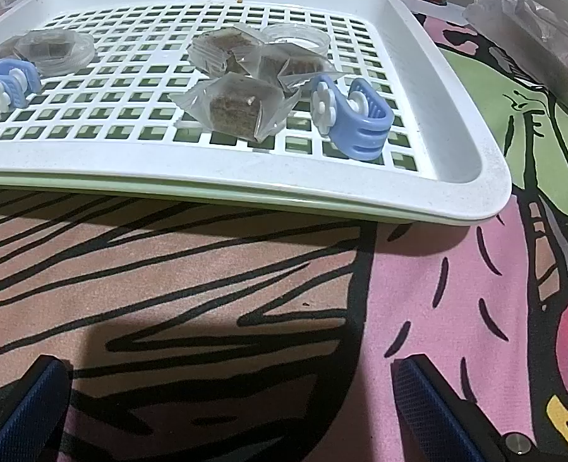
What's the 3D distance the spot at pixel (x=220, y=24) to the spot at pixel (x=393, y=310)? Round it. 22 centimetres
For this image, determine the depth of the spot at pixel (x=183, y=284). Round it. 13 centimetres
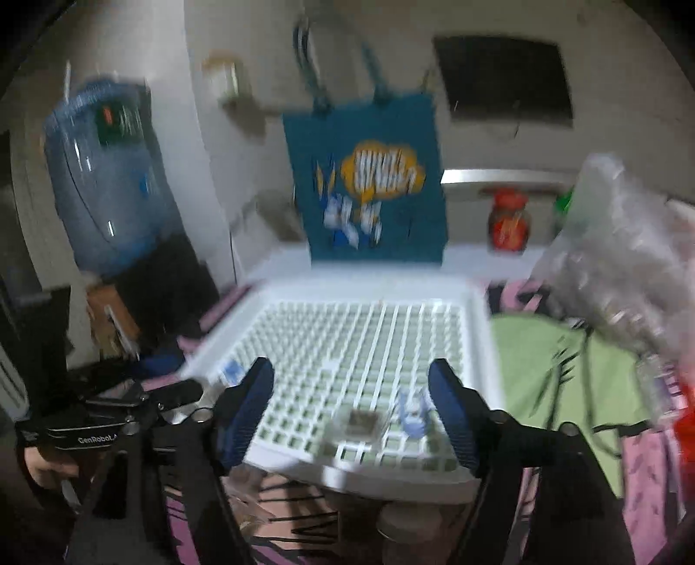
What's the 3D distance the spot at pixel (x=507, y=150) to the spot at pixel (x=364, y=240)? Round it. 129 centimetres
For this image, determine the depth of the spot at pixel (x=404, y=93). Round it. 32 centimetres
